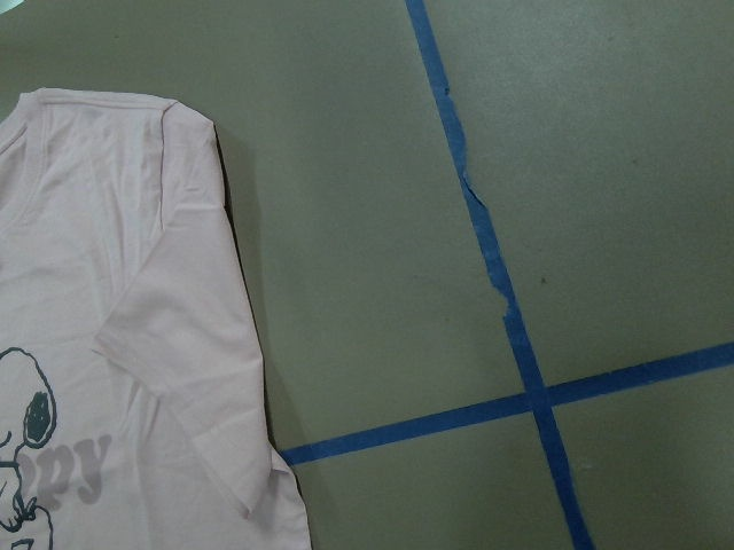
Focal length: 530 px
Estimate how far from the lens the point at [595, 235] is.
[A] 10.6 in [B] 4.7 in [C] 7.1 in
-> A
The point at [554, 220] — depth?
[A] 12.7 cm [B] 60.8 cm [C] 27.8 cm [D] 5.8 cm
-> C
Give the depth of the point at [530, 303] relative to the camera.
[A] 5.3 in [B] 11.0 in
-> B
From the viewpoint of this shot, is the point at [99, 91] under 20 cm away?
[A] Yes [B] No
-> B
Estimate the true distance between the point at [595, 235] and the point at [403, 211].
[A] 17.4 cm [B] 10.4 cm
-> B
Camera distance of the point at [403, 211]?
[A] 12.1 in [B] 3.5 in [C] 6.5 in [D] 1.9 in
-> A
